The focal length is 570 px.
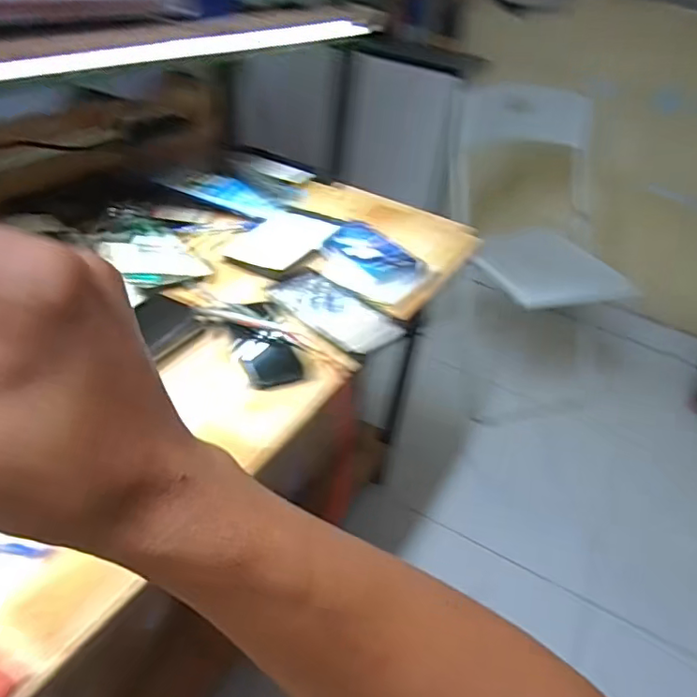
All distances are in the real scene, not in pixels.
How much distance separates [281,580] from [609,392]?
1885 millimetres

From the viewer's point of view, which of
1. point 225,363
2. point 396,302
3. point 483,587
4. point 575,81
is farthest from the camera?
point 575,81

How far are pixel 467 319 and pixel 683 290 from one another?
79.9cm

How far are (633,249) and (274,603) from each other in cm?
216.9

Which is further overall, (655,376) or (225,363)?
(655,376)

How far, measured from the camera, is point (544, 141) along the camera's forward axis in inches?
65.18

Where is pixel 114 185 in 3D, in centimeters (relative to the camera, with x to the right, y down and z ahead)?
(-41.0, -28.5, 99.4)

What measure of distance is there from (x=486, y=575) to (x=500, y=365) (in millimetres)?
708

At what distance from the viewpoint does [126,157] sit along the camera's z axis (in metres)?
0.973

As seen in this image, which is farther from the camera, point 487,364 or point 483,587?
point 487,364

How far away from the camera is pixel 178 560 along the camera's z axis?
176mm

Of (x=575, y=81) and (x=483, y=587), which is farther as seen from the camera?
(x=575, y=81)

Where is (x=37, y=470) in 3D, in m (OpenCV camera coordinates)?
(-0.081, 0.032, 0.148)

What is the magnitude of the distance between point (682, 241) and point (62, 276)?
6.998 feet

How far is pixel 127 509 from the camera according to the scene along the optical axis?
0.536 feet

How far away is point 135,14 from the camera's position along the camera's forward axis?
1.869 ft

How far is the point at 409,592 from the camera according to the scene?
22.1 centimetres

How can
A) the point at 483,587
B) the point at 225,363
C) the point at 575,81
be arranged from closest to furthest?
the point at 225,363 → the point at 483,587 → the point at 575,81

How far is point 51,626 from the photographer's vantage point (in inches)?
15.72

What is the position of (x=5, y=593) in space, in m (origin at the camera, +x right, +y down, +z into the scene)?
(-0.249, 0.178, 0.411)

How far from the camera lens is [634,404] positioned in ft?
6.120

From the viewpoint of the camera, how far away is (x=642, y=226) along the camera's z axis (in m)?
1.984

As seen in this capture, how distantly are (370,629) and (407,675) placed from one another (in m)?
0.024
